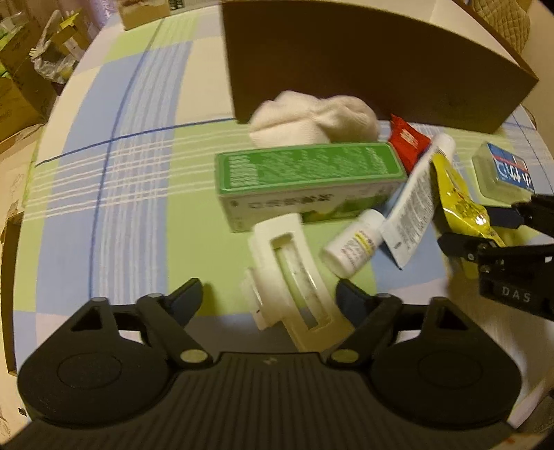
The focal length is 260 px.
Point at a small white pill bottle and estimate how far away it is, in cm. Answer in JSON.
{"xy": [350, 244], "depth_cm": 15.5}
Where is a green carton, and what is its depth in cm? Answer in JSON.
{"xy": [305, 180], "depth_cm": 14.2}
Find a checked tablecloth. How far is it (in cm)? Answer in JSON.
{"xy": [121, 173], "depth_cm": 20.7}
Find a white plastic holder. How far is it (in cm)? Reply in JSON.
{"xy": [294, 277], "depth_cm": 14.8}
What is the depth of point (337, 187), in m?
0.146
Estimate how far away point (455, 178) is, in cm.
17.7
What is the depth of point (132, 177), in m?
0.206
